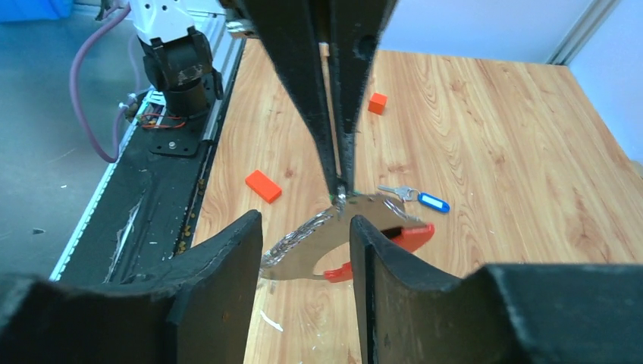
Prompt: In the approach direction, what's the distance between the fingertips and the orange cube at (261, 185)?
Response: 20.9 cm

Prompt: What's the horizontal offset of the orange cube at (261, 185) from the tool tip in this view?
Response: 7.5 cm left

